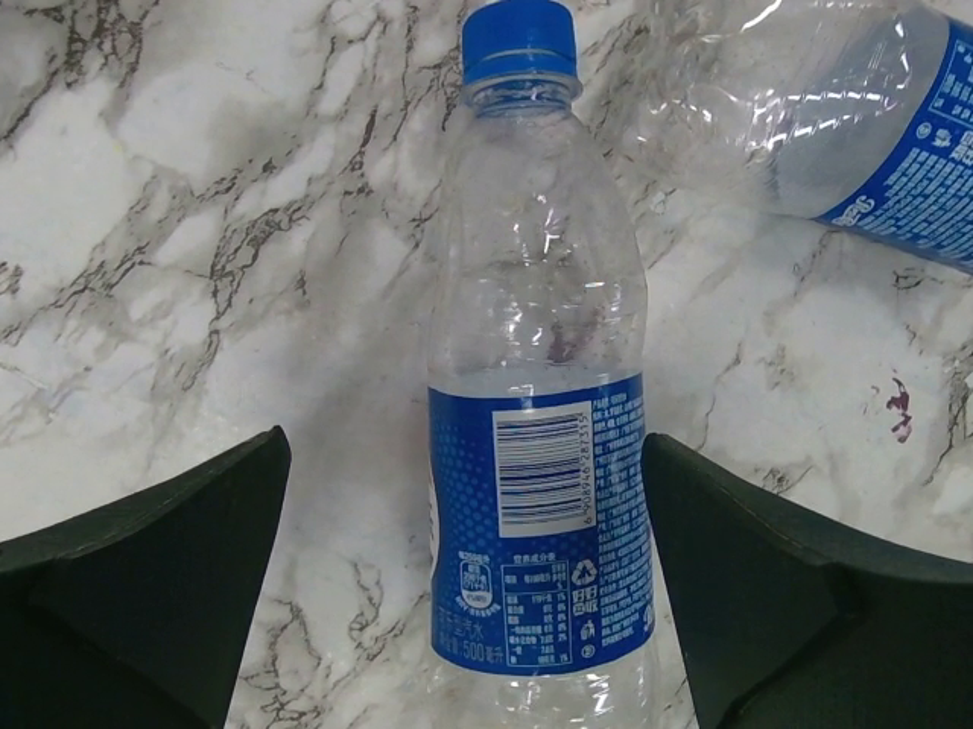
The sideways direction that takes the gripper away from the blue cap @ <511, 37> is left.
Looking at the image, the blue cap @ <511, 37> is positioned relative to the blue label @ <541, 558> in this vertical direction: up.
Direction to move the gripper sideways, toward the blue label: right.
